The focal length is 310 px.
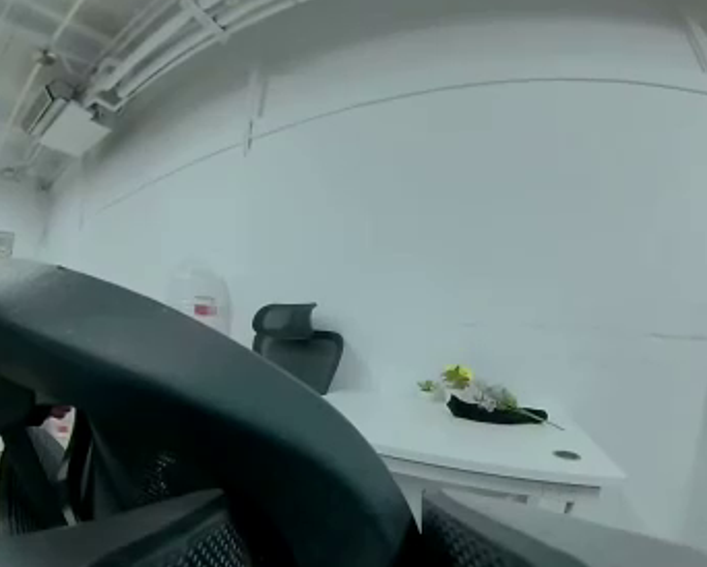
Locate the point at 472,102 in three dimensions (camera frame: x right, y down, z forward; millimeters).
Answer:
(602, -919, 1463)

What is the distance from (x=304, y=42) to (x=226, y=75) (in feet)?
2.503

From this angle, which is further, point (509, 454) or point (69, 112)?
point (69, 112)

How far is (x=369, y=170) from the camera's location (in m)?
1.607

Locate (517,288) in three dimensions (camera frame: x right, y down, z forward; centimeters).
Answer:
(68.3, 0.9, 123.5)

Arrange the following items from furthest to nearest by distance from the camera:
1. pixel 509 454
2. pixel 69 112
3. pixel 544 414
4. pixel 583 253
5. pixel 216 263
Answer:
1. pixel 69 112
2. pixel 216 263
3. pixel 583 253
4. pixel 544 414
5. pixel 509 454

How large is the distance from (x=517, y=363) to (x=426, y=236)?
67.3 cm

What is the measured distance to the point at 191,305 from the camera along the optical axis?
165.7 cm

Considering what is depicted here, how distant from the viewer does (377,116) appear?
1653 millimetres

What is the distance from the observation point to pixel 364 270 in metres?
1.515

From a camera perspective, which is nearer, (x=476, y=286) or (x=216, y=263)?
(x=476, y=286)

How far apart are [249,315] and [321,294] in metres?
0.501

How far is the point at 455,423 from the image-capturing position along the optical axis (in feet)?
3.103

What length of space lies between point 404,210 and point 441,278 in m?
0.379

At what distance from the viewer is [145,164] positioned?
2597 millimetres

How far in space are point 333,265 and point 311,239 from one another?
0.708 ft

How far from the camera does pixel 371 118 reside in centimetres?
166.8

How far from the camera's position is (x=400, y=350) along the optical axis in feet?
4.514

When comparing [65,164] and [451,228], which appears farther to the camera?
[65,164]

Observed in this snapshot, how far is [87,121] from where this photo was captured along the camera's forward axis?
2485 mm

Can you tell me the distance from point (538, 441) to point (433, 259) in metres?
0.857

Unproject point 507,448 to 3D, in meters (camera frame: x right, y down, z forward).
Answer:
(0.423, 0.427, 0.725)

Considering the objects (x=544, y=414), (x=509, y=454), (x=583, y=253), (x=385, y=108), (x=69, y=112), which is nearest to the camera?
(x=509, y=454)
